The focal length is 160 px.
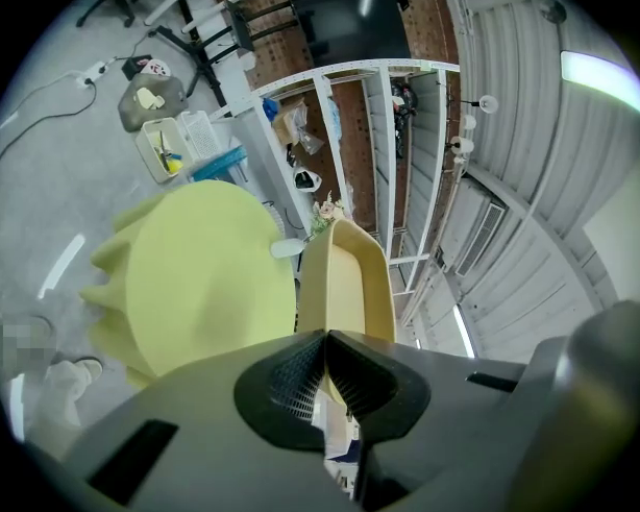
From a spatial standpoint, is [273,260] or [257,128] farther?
[257,128]

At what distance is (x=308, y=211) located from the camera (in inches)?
68.53

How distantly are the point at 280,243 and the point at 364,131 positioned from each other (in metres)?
1.772

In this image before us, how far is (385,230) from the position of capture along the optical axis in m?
1.912

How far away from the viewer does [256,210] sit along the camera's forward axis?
1.749 feet

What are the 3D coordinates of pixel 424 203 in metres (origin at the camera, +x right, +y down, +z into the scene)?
(1.191, -0.599, 1.553)

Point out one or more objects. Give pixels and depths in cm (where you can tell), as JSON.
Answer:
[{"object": "container", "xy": [350, 274]}, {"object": "table", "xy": [198, 286], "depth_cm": 27.6}]

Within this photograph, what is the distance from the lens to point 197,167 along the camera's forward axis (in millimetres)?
874

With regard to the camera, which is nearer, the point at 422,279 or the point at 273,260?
the point at 273,260

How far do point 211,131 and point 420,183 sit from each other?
6.883 feet

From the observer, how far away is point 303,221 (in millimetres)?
1653

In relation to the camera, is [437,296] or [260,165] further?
[437,296]

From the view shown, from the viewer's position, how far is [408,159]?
1637 millimetres

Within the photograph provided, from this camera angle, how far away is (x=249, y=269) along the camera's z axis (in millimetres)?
453

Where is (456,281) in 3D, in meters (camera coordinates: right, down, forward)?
(2.761, 0.507, 2.585)

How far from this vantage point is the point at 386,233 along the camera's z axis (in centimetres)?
184.7

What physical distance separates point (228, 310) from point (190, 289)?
0.377 ft

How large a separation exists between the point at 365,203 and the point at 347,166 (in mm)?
621
